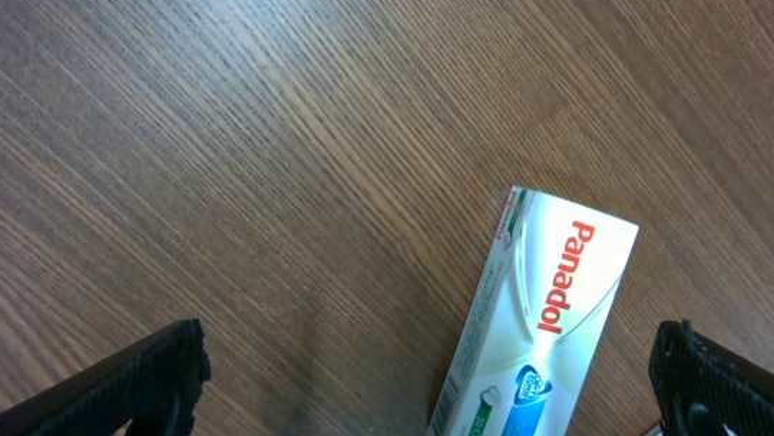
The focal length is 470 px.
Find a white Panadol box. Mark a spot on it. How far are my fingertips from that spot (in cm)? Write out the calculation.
Where the fingertips would meet: pixel (426, 345), depth ≈ 9.5 cm
White Panadol box: pixel (562, 245), depth ≈ 19.0 cm
Forward = object depth − fingertip depth = 19.0 − 9.5 = 9.5 cm
Right of the fingertips ≈ 5.4 cm
Down from the fingertips ≈ -0.7 cm
Straight-line distance = √(forward² + right² + down²) = √(9.5² + 5.4² + (-0.7)²) = 10.9 cm
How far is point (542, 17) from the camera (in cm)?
20.6
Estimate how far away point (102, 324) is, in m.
0.183
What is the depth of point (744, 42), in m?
0.226
